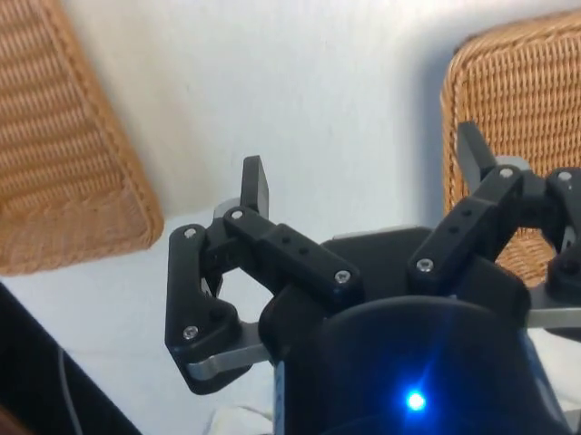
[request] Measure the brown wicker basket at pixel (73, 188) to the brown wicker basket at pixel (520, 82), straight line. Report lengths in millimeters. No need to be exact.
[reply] Roughly 424 mm.
